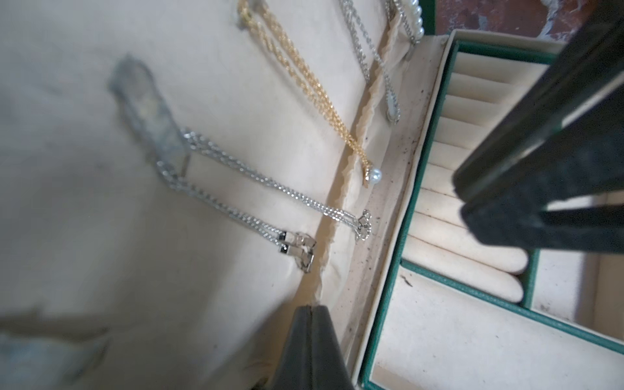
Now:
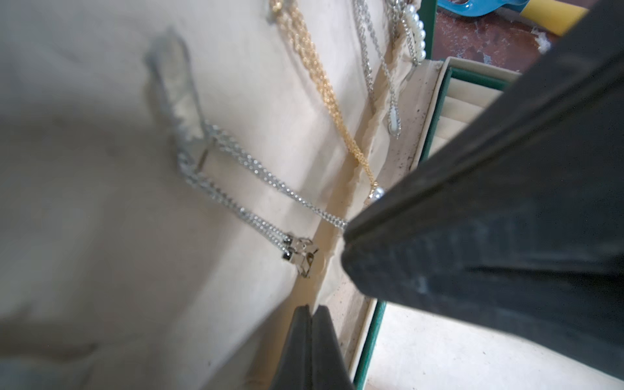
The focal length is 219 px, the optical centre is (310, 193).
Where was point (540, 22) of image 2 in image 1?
out of view
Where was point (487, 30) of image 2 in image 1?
out of view
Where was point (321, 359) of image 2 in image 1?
on the gripper
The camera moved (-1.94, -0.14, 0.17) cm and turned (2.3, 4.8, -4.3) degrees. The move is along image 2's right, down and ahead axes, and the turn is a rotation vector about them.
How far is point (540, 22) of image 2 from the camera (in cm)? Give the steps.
Same point in image 1: out of view, so can't triangulate
Estimated depth ≈ 22.9 cm
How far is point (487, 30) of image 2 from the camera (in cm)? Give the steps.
Same point in image 1: out of view, so can't triangulate
Estimated depth ≈ 24.4 cm
